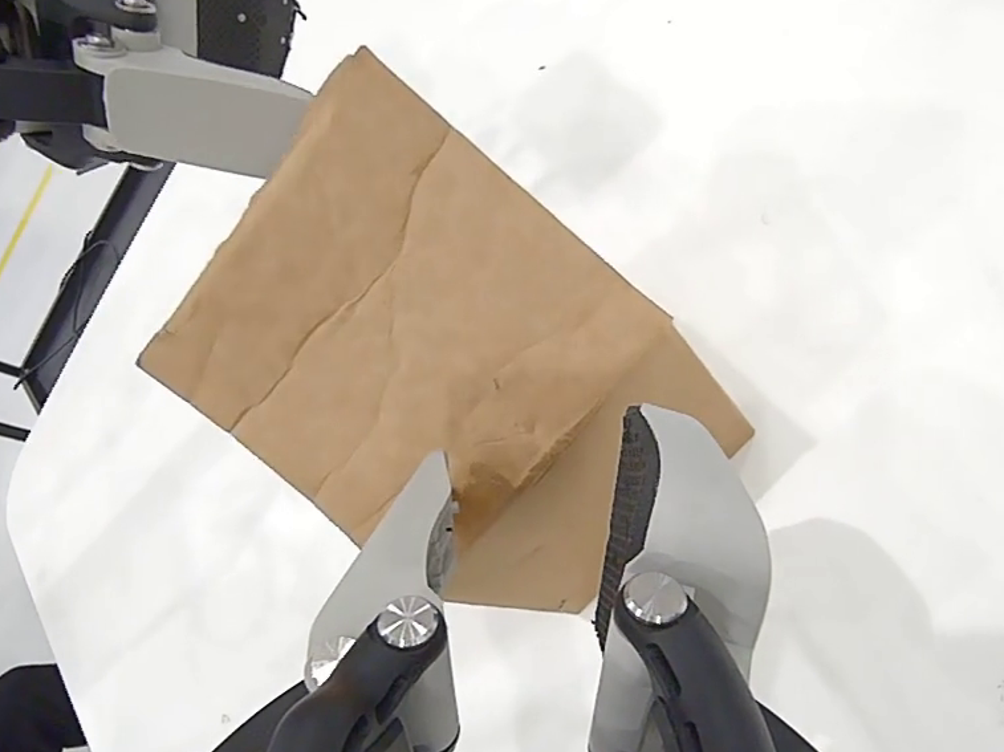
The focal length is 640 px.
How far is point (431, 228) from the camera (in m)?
0.142
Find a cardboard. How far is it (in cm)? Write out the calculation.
Location: (390, 303)
Endpoints: (319, 506), (564, 229)
Apparent span = sqrt((564 - 319)^2 + (506 - 229)^2) = 370 px
Actual span ≈ 8.3 cm
Depth = focal length * actual span / apparent span = 640 * 8.3 / 370 = 14.4 cm
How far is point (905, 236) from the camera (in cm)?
18.0
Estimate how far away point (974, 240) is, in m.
0.170
